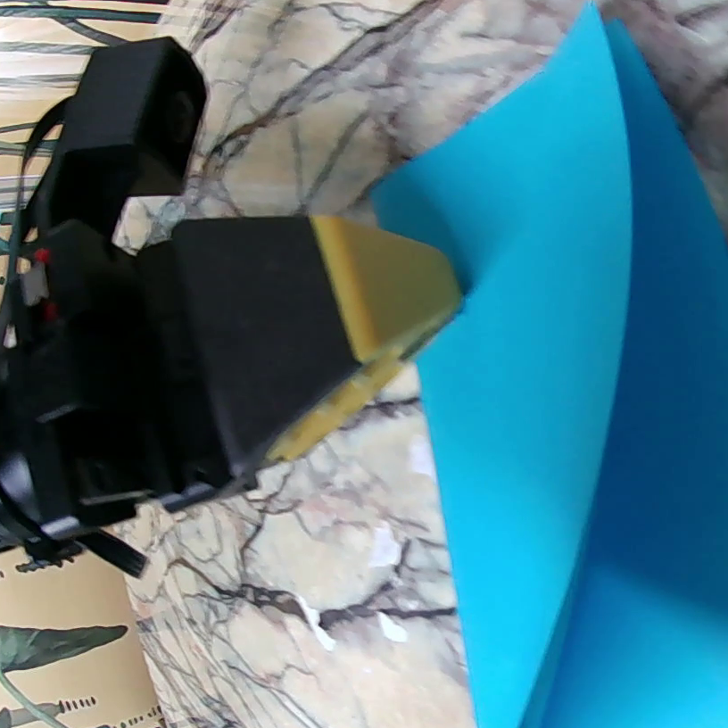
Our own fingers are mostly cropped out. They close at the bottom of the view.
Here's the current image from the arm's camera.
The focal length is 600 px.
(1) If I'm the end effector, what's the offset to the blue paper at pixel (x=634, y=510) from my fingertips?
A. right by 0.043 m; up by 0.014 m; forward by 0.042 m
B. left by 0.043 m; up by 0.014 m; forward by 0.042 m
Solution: A
